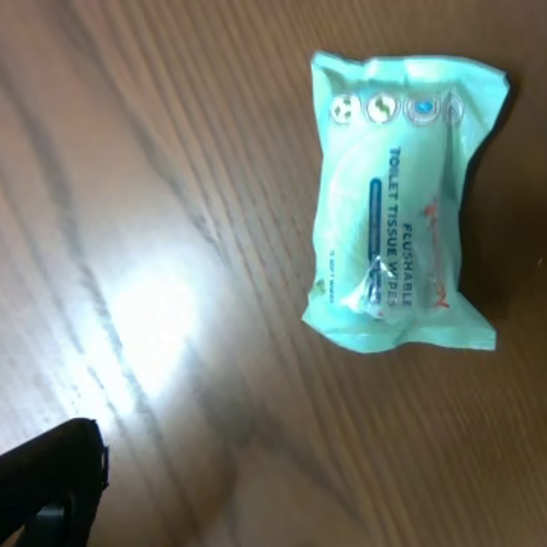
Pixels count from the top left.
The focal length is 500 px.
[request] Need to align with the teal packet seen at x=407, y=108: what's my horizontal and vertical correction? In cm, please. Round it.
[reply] Right by 3 centimeters / up by 5 centimeters.
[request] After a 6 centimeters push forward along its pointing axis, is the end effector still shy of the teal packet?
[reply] Yep.
